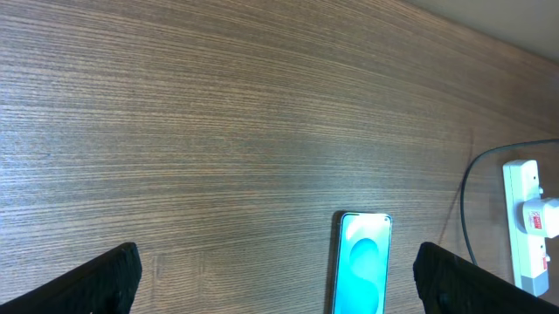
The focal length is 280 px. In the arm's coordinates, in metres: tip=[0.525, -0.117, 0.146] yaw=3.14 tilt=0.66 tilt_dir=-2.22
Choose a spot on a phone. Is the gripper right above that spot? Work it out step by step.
Phone: at (365, 228)
Where the gripper would land: (199, 206)
Error right in the picture: about 0.174 m
Error up in the picture: about -0.030 m
Picture right, in the arm's axes = (cos(yaw), sin(yaw)) = (cos(3.14), sin(3.14)) = (-1.000, 0.002)
Picture up, in the arm's axes = (-sin(yaw), cos(yaw)) = (-0.002, -1.000)
Move = error right * picture right + error up * picture up = 0.174 * (-1.000, 0.002) + (-0.030) * (-0.002, -1.000) = (-0.174, 0.030) m
New position = tip + move = (0.525, -0.117) + (-0.174, 0.030) = (0.351, -0.087) m
Distance to move = sqrt((-0.174)^2 + 0.030^2) = 0.177 m
Lined up (within 0.02 m)? 0.177 >= 0.02, so no
